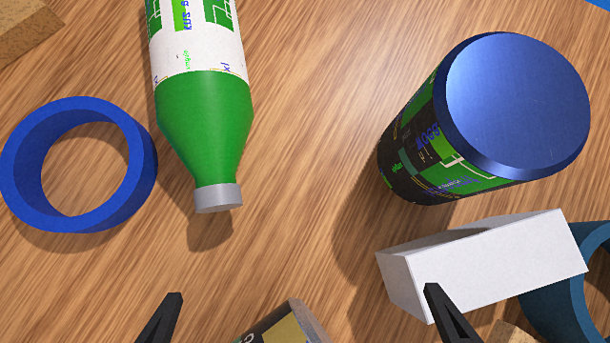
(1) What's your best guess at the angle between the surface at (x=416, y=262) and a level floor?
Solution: 0°.
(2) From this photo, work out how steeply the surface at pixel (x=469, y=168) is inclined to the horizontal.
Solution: 89°.
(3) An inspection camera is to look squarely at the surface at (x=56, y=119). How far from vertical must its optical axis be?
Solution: 89°.
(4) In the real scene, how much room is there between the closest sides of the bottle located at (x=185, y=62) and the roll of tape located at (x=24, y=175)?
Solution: 17 mm.
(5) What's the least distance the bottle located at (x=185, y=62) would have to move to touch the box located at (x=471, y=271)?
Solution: 97 mm.
